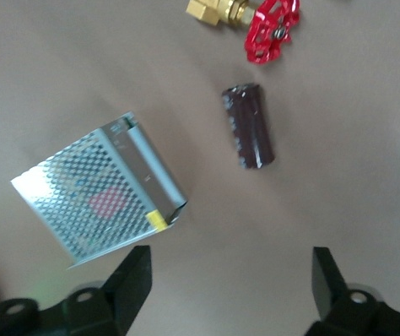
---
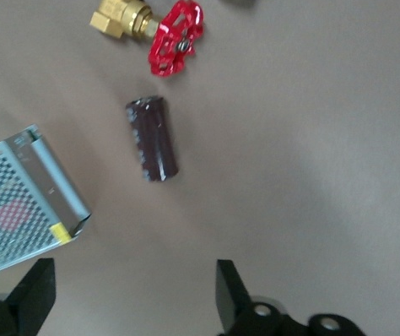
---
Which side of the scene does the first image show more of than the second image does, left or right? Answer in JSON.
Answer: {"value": "left"}
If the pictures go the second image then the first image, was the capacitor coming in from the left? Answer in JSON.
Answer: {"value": "yes"}
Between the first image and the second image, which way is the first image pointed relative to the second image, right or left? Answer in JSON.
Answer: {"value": "left"}
